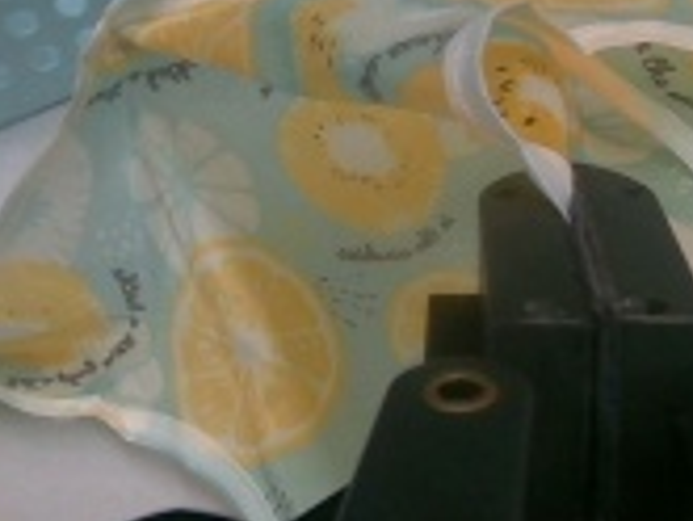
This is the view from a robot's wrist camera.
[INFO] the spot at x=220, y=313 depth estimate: 248 millimeters
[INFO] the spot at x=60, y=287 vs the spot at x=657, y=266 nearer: The spot at x=657, y=266
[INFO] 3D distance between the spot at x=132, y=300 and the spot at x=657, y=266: 190 millimeters
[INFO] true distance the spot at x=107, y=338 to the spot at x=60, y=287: 18 millimeters
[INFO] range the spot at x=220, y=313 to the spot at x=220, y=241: 19 millimeters
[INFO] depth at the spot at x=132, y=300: 254 millimeters
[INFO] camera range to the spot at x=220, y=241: 248 millimeters
